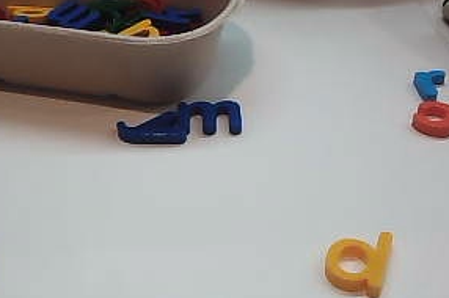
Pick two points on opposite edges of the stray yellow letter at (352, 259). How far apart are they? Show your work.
Actual size ≈ 2.4 cm
Edges: (325, 254), (388, 266)
Size in pixels = √((388 - 325)² + (266 - 254)²) = 64 px
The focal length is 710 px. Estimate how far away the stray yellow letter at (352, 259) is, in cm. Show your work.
Distance = focal length · actual size / size in pixels = 710 · 2.4 / 64 = 26.6 cm
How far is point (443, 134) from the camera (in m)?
0.352
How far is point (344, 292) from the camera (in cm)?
27.5
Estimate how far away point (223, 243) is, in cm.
29.8
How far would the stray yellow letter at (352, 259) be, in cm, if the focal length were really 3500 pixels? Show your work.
Distance = focal length · actual size / size in pixels = 3500 · 2.4 / 64 = 131.2 cm
